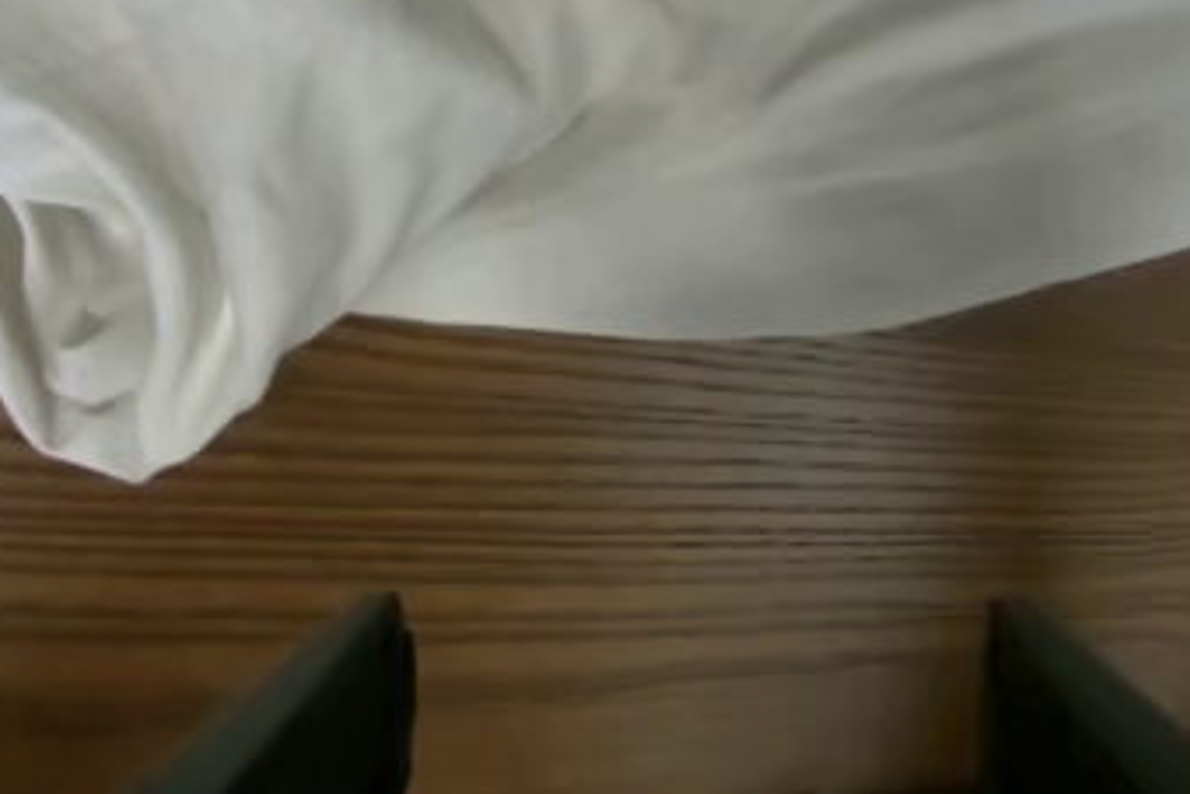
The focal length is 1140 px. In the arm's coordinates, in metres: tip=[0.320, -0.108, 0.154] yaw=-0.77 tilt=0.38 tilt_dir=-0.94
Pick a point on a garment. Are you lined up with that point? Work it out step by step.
Garment: pixel (257, 1)
Spot straight below the gripper: (441, 118)
Offset right in the picture ≈ -0.025 m
Offset up in the picture ≈ 0.026 m
Picture right, in the arm's axes = (cos(yaw), sin(yaw)) = (cos(-0.77), sin(-0.77)) = (0.718, -0.696)
Picture up, in the arm's axes = (-sin(yaw), cos(yaw)) = (0.696, 0.718)
Move = offset right · picture right + offset up · picture up = -0.025 · (0.718, -0.696) + 0.026 · (0.696, 0.718) = (0.000, 0.036) m
Target = tip + move = (0.320, -0.108) + (0.000, 0.036) = (0.320, -0.072) m
Length of the move = √(0.000² + 0.036²) = 0.036 m
Lined up (within 0.02 m)? 0.036 ≥ 0.02, so no
